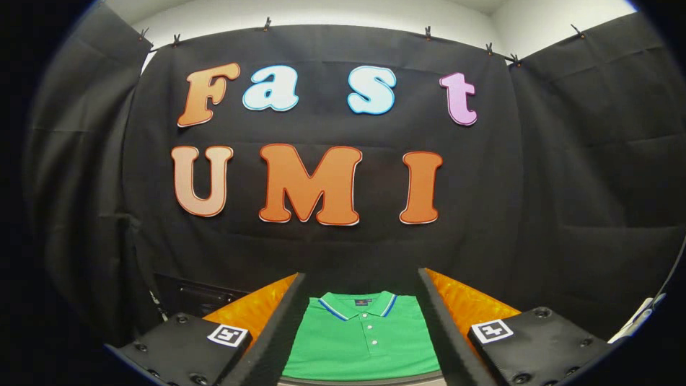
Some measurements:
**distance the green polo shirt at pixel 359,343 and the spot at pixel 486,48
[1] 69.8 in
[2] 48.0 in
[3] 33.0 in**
[1]

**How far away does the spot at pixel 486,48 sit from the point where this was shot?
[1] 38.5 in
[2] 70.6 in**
[1]

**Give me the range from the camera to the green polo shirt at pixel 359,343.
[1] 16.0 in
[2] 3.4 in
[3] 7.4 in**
[1]

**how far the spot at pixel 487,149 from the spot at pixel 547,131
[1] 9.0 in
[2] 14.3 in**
[2]

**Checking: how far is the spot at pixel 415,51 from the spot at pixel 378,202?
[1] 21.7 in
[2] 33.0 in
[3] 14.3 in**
[2]

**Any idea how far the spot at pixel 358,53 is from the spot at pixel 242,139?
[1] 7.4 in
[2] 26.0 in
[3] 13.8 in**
[2]

